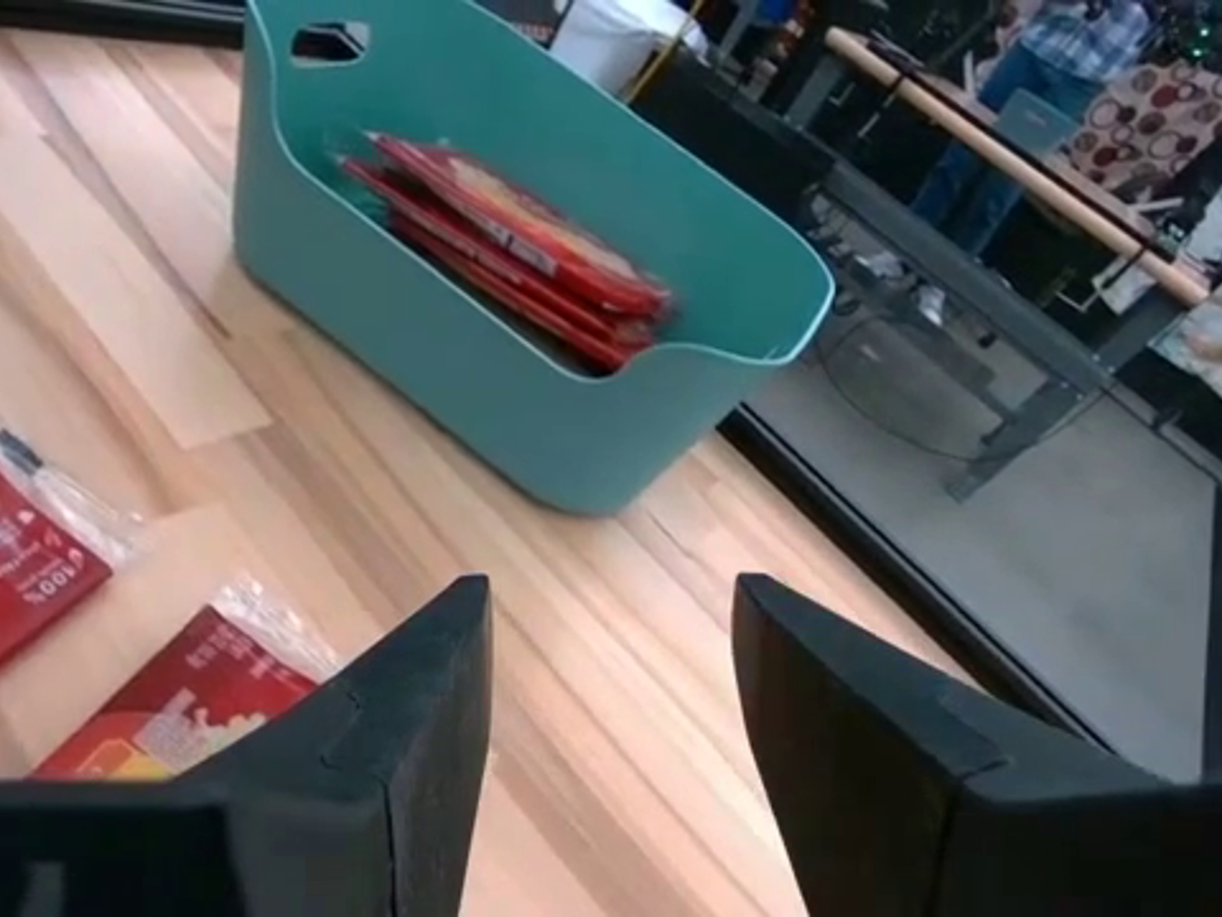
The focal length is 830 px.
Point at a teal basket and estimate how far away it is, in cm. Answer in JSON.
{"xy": [497, 345], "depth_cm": 33.7}
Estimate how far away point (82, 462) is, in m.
0.291
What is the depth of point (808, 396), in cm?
253.0
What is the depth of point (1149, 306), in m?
2.298
